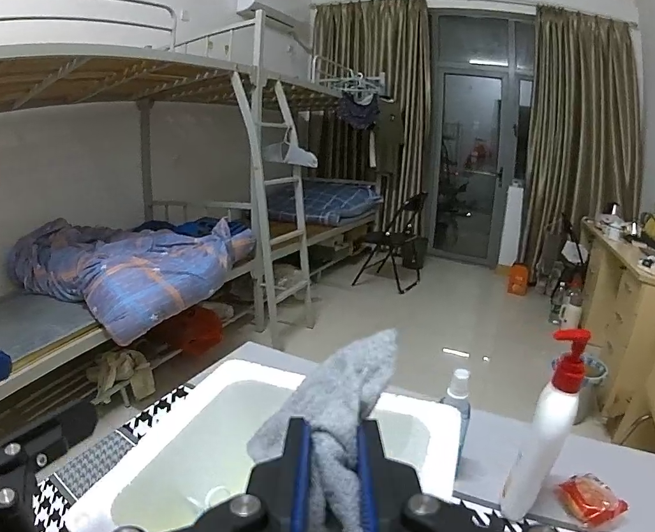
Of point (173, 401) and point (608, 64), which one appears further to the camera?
point (608, 64)

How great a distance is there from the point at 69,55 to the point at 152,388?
4.787 ft

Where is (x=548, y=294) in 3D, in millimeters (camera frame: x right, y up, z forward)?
(1908, -184, 3010)

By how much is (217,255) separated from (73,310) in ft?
2.21

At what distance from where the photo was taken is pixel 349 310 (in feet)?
8.60

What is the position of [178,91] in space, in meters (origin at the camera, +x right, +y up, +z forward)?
(-0.928, 1.142, 2.195)

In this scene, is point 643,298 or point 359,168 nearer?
point 643,298

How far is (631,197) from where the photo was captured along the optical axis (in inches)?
107.18

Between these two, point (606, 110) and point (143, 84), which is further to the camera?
point (606, 110)

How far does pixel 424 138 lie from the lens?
3611 millimetres

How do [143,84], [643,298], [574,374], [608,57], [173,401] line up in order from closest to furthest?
[574,374]
[173,401]
[643,298]
[143,84]
[608,57]

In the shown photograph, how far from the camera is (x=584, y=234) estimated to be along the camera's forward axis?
2.80 metres

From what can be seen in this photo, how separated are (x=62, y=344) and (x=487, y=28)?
420.6cm

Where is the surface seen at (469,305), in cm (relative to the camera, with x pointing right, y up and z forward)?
(105.4, -27.5, 277.7)

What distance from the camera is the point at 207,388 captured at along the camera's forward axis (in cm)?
24.9

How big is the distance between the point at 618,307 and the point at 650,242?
1.00m

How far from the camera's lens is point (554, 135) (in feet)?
9.85

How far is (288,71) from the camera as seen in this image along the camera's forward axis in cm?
366.4

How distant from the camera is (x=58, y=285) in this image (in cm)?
147.7

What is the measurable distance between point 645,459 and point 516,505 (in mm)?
250

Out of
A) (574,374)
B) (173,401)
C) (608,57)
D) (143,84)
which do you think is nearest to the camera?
(574,374)

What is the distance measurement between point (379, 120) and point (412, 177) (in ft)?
2.28

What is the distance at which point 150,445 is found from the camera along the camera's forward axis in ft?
0.62
